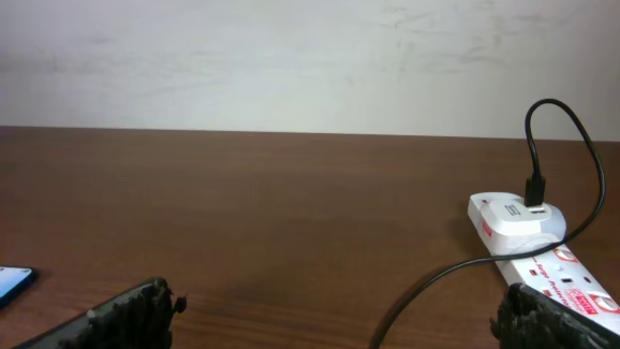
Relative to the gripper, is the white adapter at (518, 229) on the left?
no
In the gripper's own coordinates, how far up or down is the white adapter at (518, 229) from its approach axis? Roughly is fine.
10 centimetres down
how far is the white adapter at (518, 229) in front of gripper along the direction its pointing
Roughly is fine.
19 centimetres
